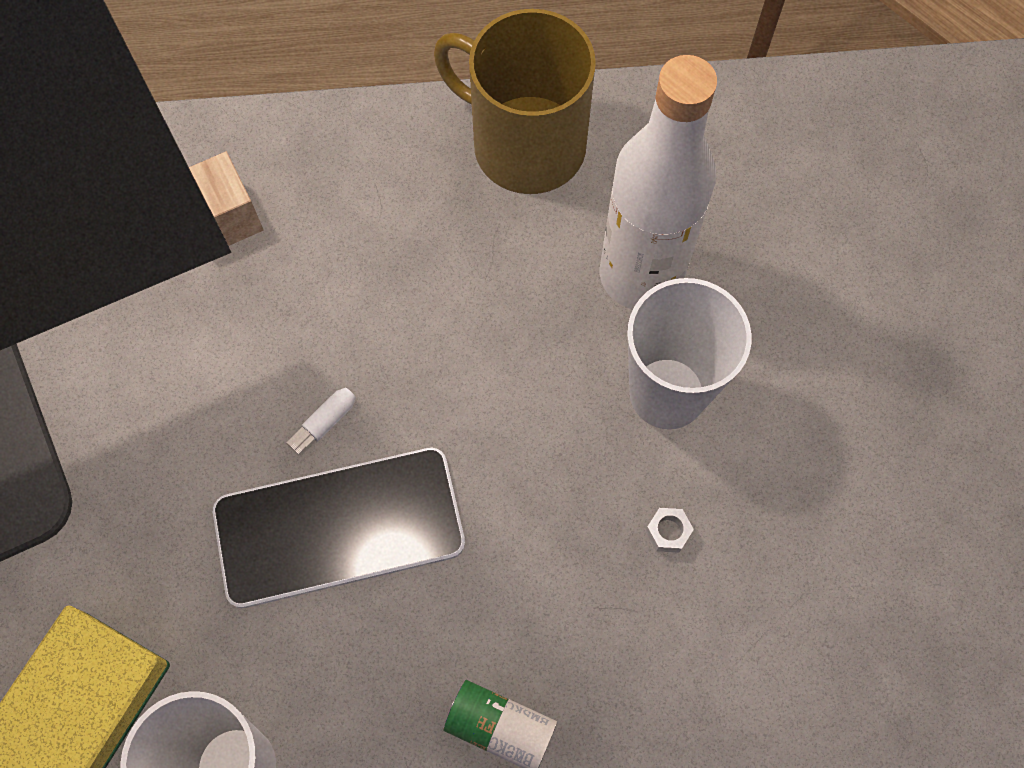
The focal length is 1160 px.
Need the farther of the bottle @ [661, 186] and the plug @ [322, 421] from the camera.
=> It's the plug.
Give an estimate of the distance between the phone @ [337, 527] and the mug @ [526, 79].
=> Just about 13.8 inches.
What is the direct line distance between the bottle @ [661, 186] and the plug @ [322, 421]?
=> Somewhere around 10.7 inches.
